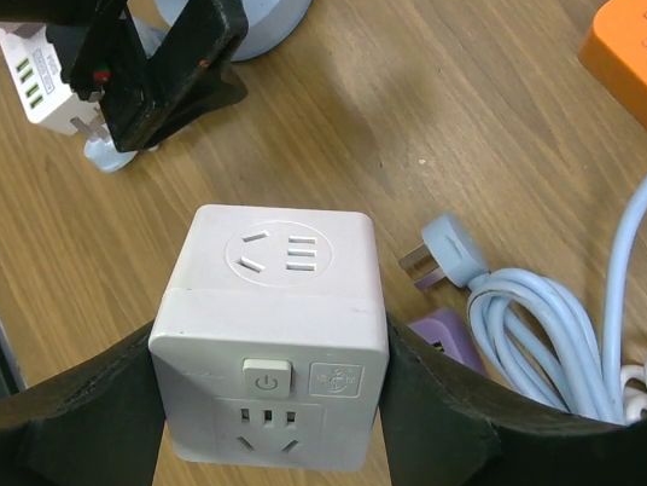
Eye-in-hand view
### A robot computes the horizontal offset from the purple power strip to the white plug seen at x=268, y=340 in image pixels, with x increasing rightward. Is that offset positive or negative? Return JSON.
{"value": "negative"}

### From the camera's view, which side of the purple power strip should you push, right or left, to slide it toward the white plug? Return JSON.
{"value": "right"}

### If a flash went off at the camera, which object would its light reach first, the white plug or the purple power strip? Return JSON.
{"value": "the white plug"}

